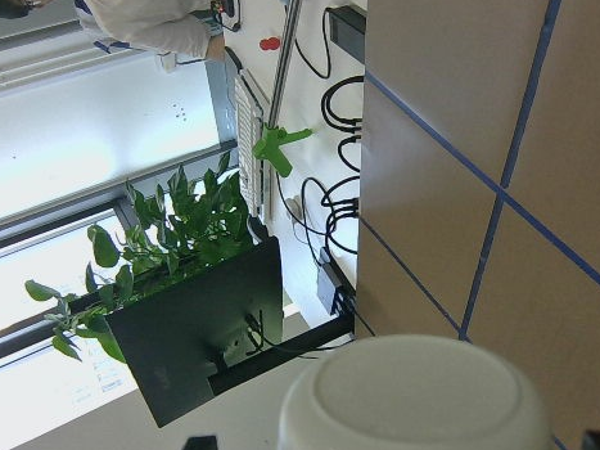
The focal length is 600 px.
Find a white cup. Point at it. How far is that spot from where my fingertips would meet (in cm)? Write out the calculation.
Where the fingertips would meet: pixel (396, 446), depth ≈ 16.0 cm
White cup: pixel (414, 437), depth ≈ 11.3 cm
Ahead = object depth - fingertip depth = 11.3 - 16.0 = -4.7 cm
Right of the fingertips ≈ 0.0 cm
Down from the fingertips ≈ -1.9 cm
Total distance = √(ahead² + right² + down²) = √((-4.7)² + 0.0² + (-1.9)²) = 5.1 cm
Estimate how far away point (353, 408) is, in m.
0.121
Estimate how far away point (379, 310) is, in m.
0.948
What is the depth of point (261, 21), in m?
1.094
